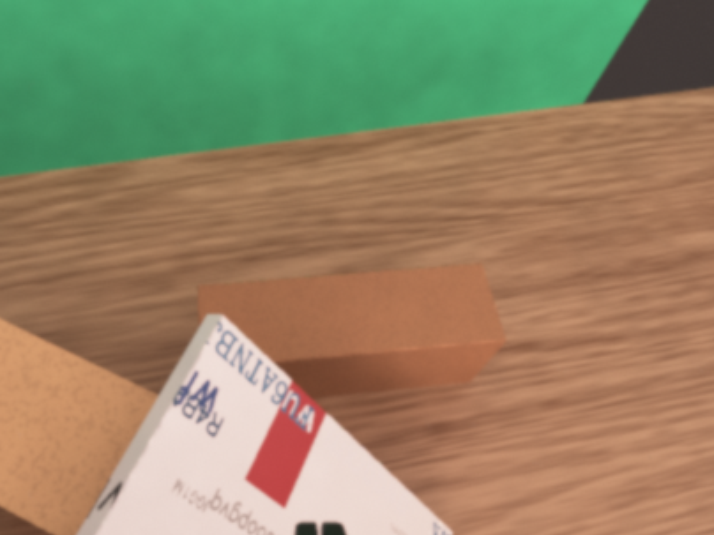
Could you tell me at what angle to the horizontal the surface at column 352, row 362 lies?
89 deg
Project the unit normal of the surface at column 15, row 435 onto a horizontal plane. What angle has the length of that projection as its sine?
0 deg
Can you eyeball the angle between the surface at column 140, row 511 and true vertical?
41 deg
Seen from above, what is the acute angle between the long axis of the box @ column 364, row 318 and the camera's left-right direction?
10 deg
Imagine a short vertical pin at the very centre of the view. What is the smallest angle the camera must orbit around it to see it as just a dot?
31 deg
